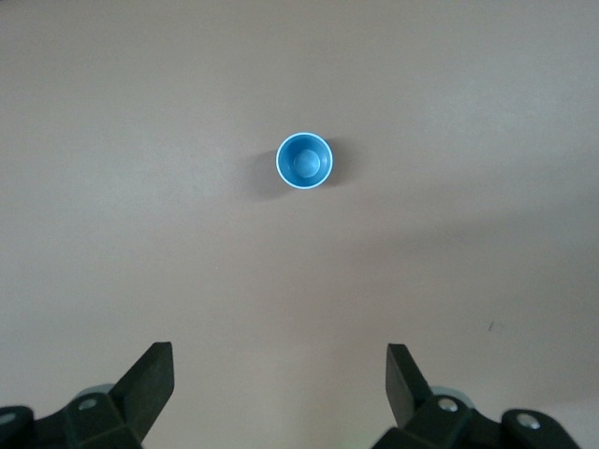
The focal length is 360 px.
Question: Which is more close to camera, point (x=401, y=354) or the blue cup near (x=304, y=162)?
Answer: Point (x=401, y=354).

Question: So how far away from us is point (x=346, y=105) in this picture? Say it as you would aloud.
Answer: Sixty centimetres.

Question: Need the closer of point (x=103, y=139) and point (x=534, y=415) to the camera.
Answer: Point (x=534, y=415).

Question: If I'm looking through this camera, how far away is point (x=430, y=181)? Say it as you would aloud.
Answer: Sixty-one centimetres.

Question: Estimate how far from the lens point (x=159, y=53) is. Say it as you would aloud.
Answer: Fifty-nine centimetres.

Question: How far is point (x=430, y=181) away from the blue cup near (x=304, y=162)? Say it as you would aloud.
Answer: Twenty-two centimetres.

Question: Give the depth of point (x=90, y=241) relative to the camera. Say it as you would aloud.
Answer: Sixty-three centimetres.

